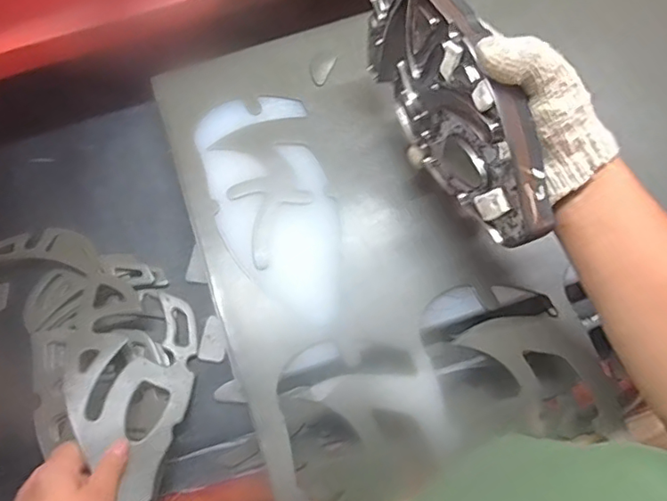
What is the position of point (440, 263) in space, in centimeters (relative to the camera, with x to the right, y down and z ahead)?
(9.0, 1.1, 48.1)

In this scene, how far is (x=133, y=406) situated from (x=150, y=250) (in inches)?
5.69

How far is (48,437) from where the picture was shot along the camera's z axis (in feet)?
1.460

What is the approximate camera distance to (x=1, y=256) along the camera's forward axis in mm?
491

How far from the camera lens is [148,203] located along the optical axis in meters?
0.527

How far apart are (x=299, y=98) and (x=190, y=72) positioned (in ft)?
0.400

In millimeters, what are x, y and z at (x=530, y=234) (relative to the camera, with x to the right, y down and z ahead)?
(130, -11, 381)

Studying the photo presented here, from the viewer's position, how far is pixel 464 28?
37.9cm

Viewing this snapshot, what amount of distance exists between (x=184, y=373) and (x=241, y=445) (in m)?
0.076

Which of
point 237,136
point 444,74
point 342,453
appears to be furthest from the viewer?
point 237,136

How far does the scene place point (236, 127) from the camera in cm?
51.9

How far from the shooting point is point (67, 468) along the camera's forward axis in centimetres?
37.3

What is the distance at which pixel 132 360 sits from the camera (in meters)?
0.455

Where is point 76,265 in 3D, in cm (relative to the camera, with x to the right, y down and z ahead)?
(-24.3, 1.4, 49.7)

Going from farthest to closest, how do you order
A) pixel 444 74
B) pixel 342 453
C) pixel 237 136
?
pixel 237 136 → pixel 342 453 → pixel 444 74

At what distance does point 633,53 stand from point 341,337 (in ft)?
1.410

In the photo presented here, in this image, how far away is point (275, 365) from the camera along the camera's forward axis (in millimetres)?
445

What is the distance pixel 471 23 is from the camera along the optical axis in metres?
0.384

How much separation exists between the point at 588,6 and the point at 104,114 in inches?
20.78

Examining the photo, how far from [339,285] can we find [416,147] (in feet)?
0.435

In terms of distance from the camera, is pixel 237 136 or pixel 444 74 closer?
pixel 444 74

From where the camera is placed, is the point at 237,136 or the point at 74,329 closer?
the point at 74,329
